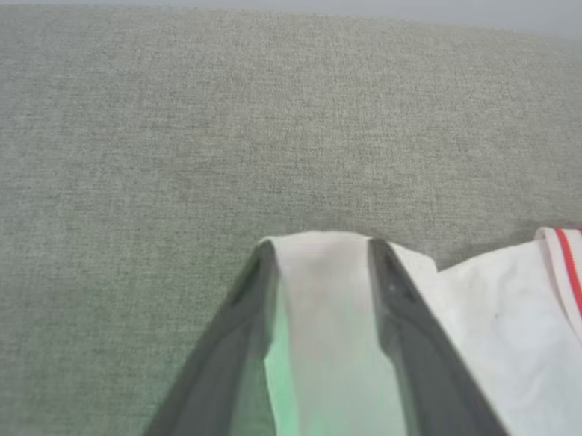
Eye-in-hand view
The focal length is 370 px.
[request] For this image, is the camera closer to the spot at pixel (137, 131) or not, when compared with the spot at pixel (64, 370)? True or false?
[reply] false
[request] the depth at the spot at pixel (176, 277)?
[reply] 14.3 cm
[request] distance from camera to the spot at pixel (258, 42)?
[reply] 18.0 cm
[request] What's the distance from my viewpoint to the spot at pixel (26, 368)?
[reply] 13.6 cm
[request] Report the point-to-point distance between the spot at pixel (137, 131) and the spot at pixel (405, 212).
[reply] 12.0 cm
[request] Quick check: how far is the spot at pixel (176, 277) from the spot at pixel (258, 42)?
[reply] 11.9 cm
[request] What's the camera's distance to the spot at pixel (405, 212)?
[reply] 15.0 cm
